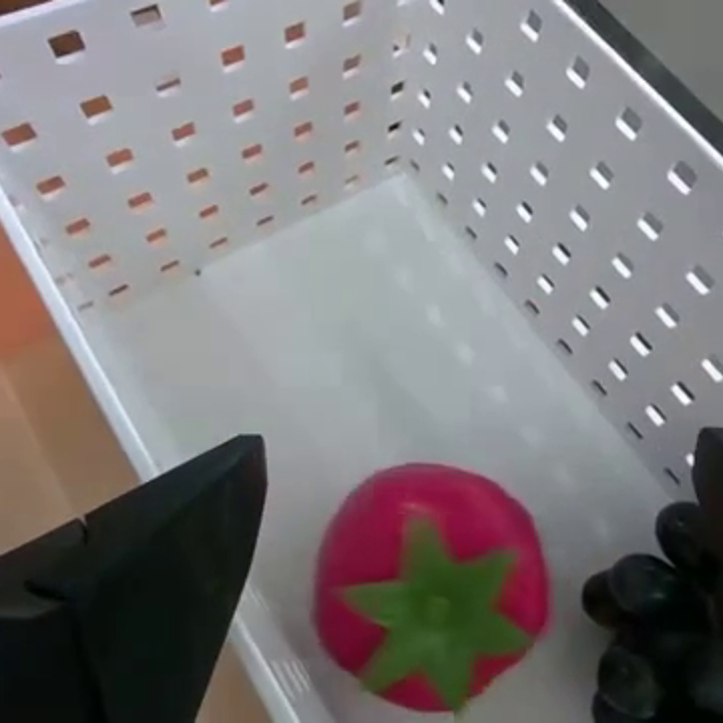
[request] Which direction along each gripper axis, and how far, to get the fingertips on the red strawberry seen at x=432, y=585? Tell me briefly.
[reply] Roughly 11 mm left, 40 mm down and 18 mm forward.
